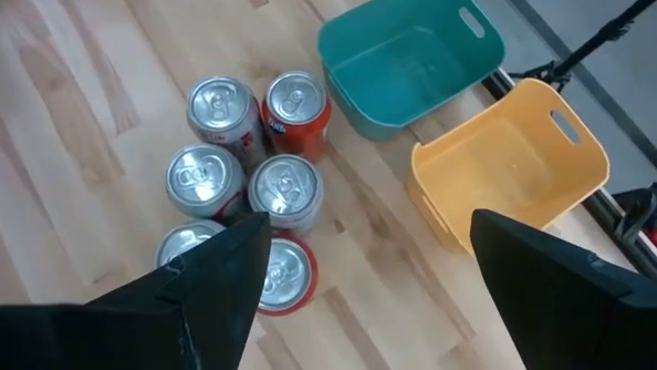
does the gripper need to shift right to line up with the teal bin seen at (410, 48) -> yes
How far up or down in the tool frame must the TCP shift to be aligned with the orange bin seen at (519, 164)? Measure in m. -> 0.101 meters down
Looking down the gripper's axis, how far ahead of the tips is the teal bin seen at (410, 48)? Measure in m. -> 0.429 meters
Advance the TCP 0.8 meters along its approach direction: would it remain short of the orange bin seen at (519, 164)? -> no
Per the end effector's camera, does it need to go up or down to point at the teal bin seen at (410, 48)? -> up
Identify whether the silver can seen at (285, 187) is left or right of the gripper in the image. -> left
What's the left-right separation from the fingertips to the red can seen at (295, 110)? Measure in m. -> 0.056 meters left
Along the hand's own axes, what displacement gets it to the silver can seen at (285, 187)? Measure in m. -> 0.061 meters left; 0.065 meters down; 0.181 meters forward
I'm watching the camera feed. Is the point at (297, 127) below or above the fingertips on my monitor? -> above
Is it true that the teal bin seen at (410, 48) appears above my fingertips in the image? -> yes
